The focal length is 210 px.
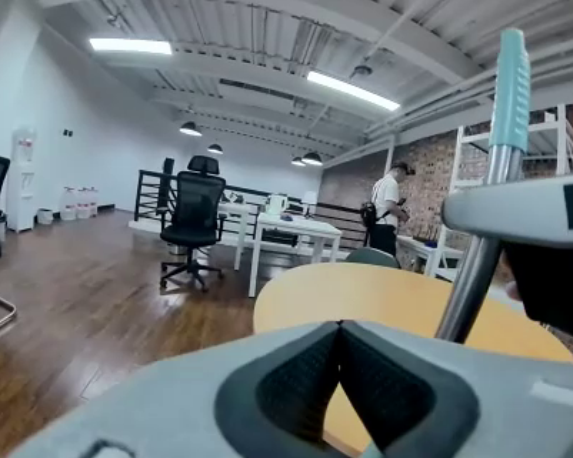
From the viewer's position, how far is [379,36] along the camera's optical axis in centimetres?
137.3

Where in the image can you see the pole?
(469, 286)

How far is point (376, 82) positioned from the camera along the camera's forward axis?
254.3 cm

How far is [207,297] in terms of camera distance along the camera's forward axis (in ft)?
6.15

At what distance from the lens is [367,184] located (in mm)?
4293

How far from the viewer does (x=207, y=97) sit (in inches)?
173.03

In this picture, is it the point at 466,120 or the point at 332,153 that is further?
the point at 332,153

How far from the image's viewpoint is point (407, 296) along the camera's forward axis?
681 millimetres

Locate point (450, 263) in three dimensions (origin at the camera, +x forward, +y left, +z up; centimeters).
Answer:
(189.7, -176.8, -40.1)

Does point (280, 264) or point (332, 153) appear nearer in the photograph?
point (280, 264)

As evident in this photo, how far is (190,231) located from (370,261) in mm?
1634

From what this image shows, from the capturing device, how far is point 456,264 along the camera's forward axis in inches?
74.29

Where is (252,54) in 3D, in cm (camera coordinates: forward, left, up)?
(266.5, 61.9, 250.2)

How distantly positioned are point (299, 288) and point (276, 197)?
195.6cm

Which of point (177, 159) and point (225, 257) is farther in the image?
point (177, 159)

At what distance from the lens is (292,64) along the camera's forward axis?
2769mm

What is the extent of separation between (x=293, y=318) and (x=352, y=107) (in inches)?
141.90

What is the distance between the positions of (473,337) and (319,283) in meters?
0.50
